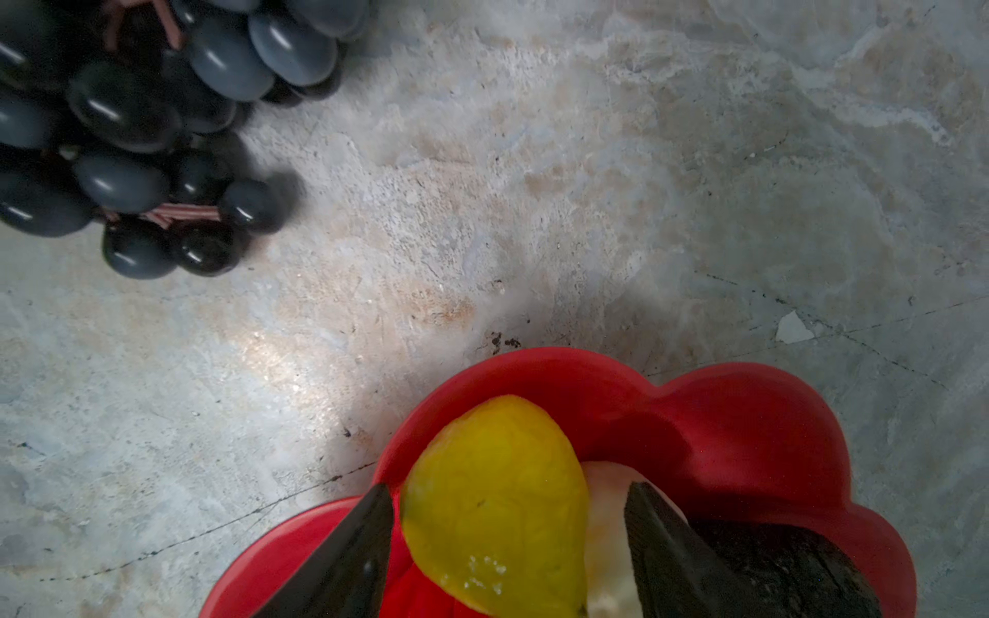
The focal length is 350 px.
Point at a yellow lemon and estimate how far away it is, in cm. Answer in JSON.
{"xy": [492, 511], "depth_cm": 7.8}
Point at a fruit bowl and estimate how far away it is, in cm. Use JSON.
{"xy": [733, 436], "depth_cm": 12.8}
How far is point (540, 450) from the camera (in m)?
0.086
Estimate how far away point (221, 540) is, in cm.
14.6
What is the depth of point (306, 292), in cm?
13.8
